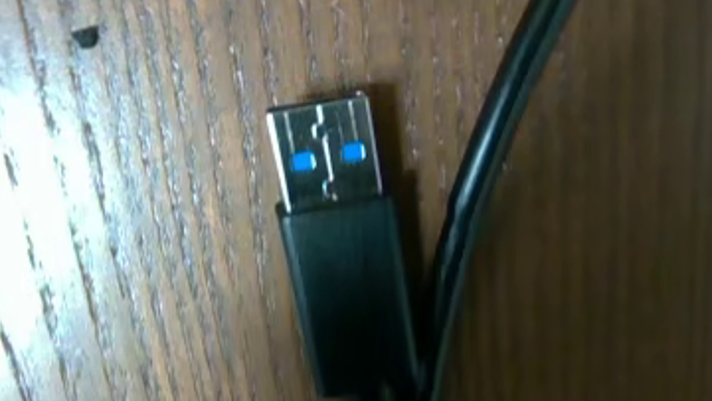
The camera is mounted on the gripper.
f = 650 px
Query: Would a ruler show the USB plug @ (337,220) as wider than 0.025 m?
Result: nope
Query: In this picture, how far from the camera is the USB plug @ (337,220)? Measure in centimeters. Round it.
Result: 8 cm
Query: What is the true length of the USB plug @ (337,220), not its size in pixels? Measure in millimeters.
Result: 42 mm
